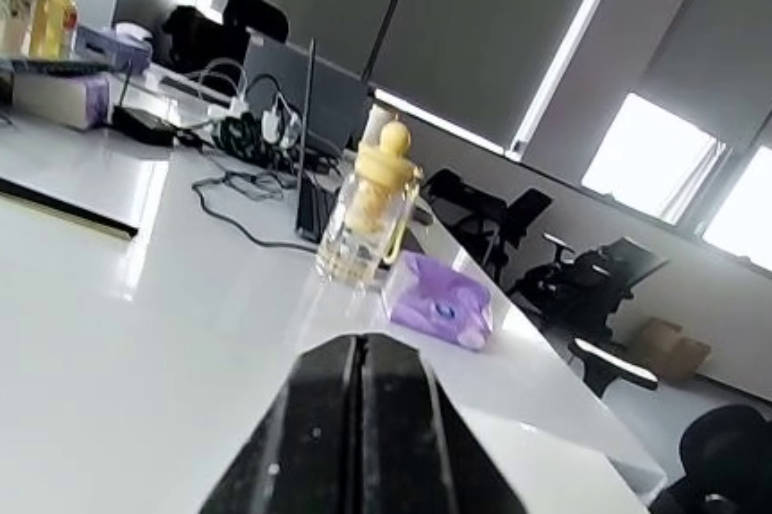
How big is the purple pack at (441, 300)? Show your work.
Actual size ≈ 12.8 cm
Opposite edges: (388, 280), (491, 320)
Size in pixels = sqrt((491 - 388)^2 + (320 - 280)^2) = 110 px
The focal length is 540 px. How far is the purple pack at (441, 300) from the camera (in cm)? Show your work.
Depth = focal length * actual size / size in pixels = 540 * 12.8 / 110 = 62.8 cm
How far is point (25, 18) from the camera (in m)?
0.948
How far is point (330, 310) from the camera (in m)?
0.561
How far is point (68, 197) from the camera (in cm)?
54.3
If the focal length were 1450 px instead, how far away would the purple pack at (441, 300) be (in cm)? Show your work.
Depth = focal length * actual size / size in pixels = 1450 * 12.8 / 110 = 168.7 cm
